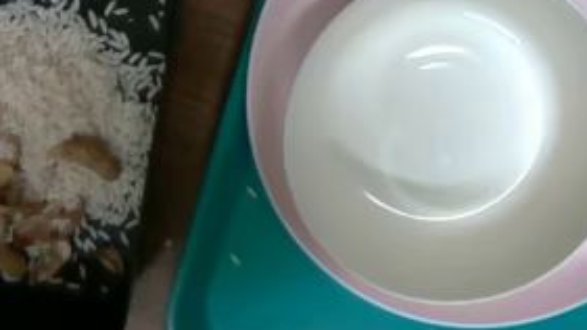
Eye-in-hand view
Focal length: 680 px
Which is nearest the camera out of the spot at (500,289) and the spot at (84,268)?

Checking the spot at (500,289) against the spot at (84,268), the one with less depth is the spot at (500,289).

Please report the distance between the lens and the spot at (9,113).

The estimated depth of the spot at (9,113) from the camera is 10.9 in.

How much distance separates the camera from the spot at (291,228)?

Looking through the camera, the spot at (291,228) is about 10.6 in away.

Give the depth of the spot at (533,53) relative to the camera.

The spot at (533,53) sits 10.1 in from the camera.

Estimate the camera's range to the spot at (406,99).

Relative to the camera, the spot at (406,99) sits at a depth of 10.6 in.

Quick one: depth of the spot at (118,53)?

The depth at the spot at (118,53) is 11.1 in.

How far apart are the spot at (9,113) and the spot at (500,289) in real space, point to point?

Taking depth into account, the spot at (9,113) and the spot at (500,289) are 7.9 in apart.

